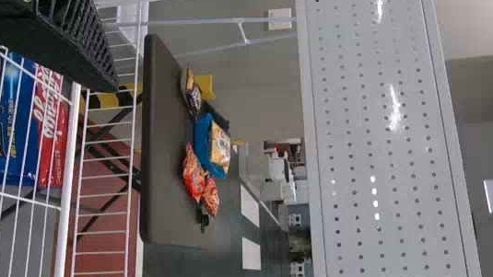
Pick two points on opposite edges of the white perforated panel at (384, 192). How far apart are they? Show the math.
Physical size ≈ 18.8 cm
Endpoints: (310, 203), (465, 181)
Size in the image = √((465 - 310)² + (203 - 181)²) = 157 px
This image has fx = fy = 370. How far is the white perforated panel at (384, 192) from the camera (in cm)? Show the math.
Distance = focal length × physical size / size in the image = 370 × 18.8 / 157 = 44.3 cm
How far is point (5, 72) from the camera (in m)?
0.459
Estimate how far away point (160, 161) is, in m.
1.303
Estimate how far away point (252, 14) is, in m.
1.894
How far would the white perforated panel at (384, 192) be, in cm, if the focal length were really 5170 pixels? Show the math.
Distance = focal length × physical size / size in the image = 5170 × 18.8 / 157 = 619.1 cm
